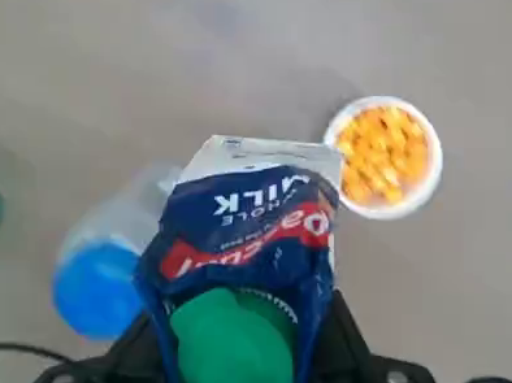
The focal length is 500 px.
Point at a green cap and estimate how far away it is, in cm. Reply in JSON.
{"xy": [234, 357], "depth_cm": 10.6}
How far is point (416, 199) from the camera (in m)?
0.51
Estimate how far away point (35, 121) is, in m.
0.55
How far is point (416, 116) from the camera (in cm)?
49.9
